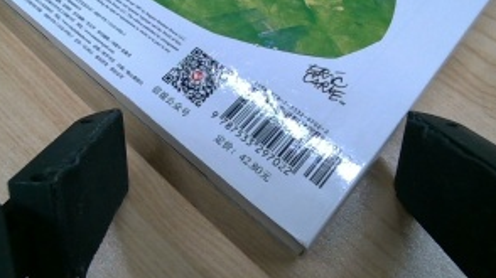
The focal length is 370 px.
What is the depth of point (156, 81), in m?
0.104
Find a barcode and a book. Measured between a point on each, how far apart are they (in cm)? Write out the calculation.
Barcode: pixel (277, 132), depth ≈ 9.5 cm
Book: pixel (267, 31), depth ≈ 11.0 cm
Difference in the image plane ≈ 3.0 cm
Depth difference = 11.0 - 9.5 = 1.5 cm
Total distance = √(difference in the image plane² + depth difference²) = √(3.0² + 1.5²) = 3.4 cm
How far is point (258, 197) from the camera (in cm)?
8.8
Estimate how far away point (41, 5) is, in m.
0.119
